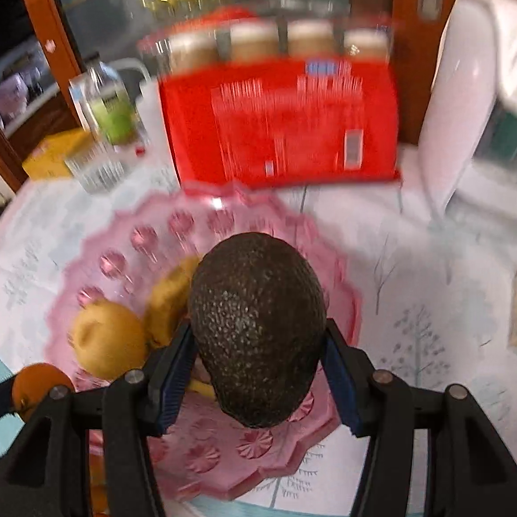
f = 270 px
Give me the depth of the avocado.
89 millimeters from the camera.

The avocado width?
About 51 millimeters across.

Estimate, in the real 3D scene, the distance from the red package at (x=279, y=122) to the avocado at (x=257, y=308).
My estimate is 240 millimeters.

